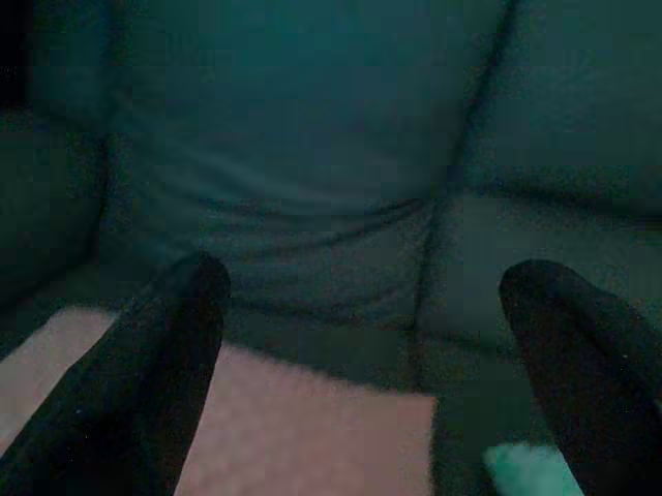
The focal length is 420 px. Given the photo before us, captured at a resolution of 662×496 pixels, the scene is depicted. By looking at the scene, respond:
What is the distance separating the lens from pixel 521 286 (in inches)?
3.67

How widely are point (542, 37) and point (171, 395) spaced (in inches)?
23.30

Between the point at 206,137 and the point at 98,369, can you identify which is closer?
the point at 98,369

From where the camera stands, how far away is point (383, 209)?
57.6 centimetres

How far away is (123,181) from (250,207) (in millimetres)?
176

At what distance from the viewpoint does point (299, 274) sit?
0.570 metres

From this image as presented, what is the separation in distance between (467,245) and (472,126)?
0.162 meters

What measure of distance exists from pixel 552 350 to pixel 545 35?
551 mm

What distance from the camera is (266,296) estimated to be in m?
0.570

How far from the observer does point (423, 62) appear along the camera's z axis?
0.497 meters

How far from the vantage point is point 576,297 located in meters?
0.079

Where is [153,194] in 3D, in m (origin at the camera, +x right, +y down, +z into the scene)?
(-0.232, -0.066, 0.551)

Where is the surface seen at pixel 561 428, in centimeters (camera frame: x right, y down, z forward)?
(4.4, 3.5, 8.0)

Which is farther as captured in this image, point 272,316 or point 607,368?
point 272,316

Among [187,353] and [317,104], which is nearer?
[187,353]

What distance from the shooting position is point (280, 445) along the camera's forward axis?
0.339 m

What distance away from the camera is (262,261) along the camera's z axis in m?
0.563

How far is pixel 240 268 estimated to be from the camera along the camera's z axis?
0.562 m

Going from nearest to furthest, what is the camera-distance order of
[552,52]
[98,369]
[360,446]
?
1. [98,369]
2. [360,446]
3. [552,52]

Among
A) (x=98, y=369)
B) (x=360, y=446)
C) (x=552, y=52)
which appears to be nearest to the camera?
(x=98, y=369)

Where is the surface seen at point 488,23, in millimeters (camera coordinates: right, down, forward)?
(192, -268, 502)

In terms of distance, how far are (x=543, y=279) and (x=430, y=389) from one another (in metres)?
0.476

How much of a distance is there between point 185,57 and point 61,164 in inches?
8.72
